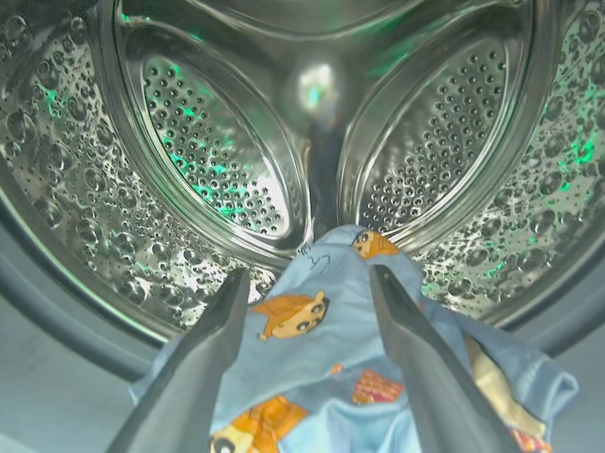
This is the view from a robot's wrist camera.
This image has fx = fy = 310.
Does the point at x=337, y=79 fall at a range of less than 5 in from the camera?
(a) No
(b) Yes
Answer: (a) No
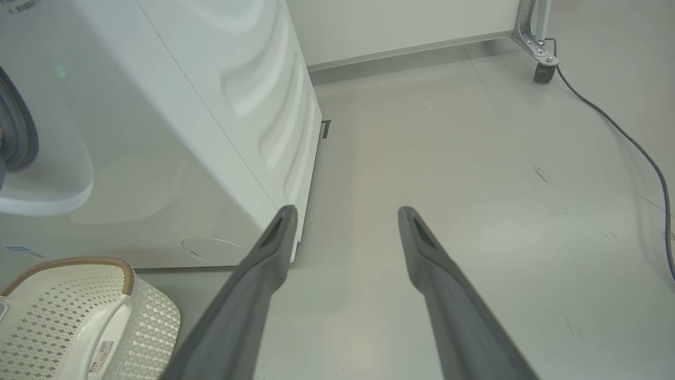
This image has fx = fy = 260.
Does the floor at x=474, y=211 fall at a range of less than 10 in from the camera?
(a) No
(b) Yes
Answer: (a) No
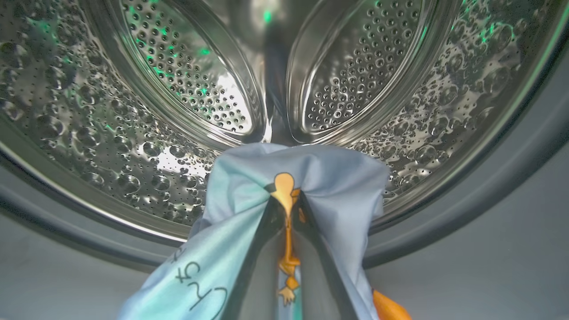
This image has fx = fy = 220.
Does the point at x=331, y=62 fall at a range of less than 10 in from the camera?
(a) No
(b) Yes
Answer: (a) No
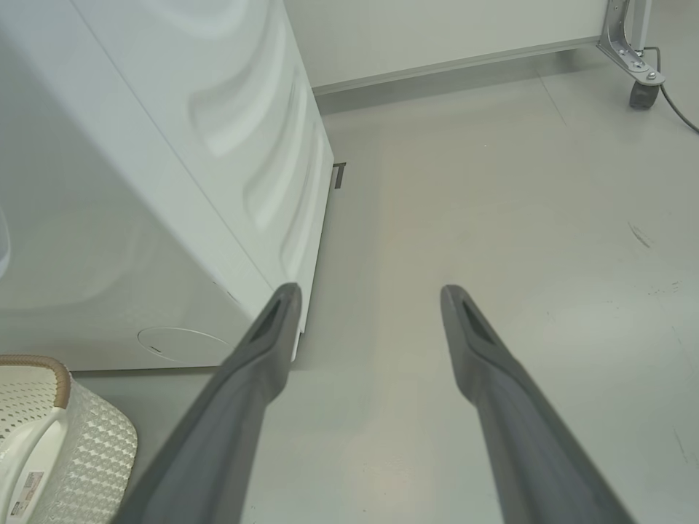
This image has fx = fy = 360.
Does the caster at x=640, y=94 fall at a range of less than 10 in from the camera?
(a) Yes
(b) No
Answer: (b) No
